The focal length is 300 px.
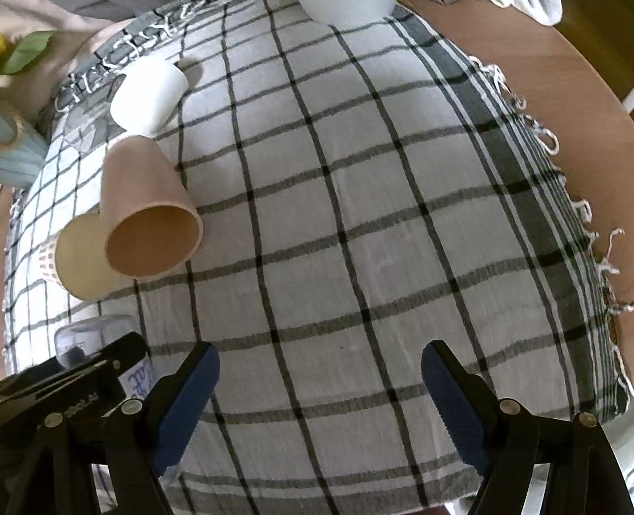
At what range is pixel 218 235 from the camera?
22.0 cm

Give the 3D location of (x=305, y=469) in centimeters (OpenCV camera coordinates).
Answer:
(-0.8, 13.9, 16.5)

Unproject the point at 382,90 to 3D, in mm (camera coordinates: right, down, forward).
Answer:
(55, -140, 223)

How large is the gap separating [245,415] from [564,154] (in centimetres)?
32.0

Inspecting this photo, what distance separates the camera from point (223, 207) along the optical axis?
22.6cm

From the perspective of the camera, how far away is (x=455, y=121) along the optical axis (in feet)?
0.66

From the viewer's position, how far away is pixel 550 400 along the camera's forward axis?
14.0 centimetres

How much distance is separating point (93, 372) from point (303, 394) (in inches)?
4.91

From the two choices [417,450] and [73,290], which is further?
[73,290]

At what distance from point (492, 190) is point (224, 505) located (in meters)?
0.30

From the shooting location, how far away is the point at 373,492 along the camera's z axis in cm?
15.2

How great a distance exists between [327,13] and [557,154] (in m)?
0.26

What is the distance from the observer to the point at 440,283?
0.584 ft

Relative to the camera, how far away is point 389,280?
0.19 metres

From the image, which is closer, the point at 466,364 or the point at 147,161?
the point at 466,364

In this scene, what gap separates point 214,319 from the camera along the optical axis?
8.03 inches

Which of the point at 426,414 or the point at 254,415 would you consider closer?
the point at 426,414

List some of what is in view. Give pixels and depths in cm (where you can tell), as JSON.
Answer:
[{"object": "cup", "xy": [93, 338]}, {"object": "cloth", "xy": [364, 219], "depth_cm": 19.9}]
